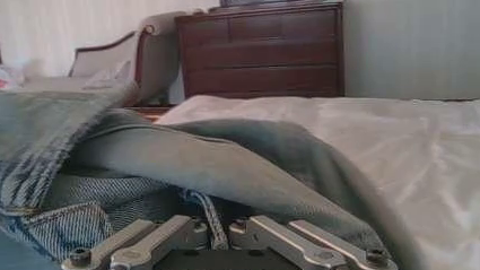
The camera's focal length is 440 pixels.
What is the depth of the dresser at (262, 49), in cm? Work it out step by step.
Physical span ≈ 112.0 cm
Edge pixels: (181, 52), (342, 47)
Span in pixels = √((342 - 181)² + (52 - 47)²) = 161 px
Depth = focal length × physical span / span in pixels = 440 × 112.0 / 161 = 306.1 cm
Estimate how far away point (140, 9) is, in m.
3.793
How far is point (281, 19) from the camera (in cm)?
296.5
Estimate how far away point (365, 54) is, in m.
3.291
